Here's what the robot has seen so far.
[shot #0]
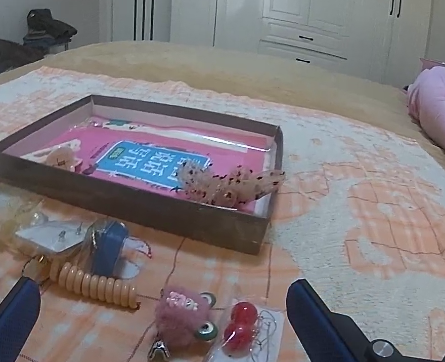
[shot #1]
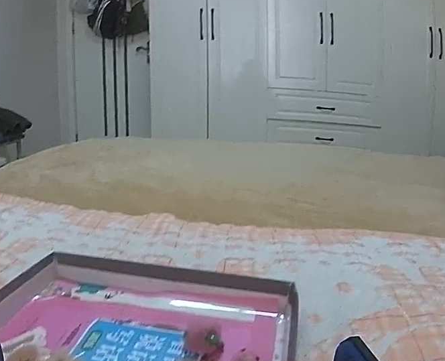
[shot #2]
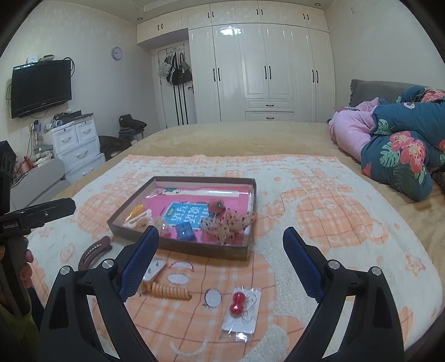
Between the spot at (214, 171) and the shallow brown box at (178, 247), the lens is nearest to the shallow brown box at (178, 247).
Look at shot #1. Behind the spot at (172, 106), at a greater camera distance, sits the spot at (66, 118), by 0.657 metres.
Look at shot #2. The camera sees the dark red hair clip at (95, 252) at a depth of 0.247 metres.
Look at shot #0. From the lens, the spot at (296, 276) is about 0.235 metres away.
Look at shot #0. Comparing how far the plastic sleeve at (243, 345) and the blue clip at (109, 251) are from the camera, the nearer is the plastic sleeve.
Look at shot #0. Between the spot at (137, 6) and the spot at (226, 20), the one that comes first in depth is the spot at (226, 20).
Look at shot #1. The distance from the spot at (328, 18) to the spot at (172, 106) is 1.239 metres.
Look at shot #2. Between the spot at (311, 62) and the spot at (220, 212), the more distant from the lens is the spot at (311, 62).
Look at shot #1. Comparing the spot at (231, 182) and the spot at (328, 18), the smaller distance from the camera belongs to the spot at (231, 182).
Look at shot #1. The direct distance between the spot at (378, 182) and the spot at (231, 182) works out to 0.451 metres.
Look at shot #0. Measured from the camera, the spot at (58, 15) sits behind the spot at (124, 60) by 1.272 metres.
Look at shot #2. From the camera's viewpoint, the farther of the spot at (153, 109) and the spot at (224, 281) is the spot at (153, 109).
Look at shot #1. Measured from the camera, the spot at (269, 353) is 0.370 metres away.
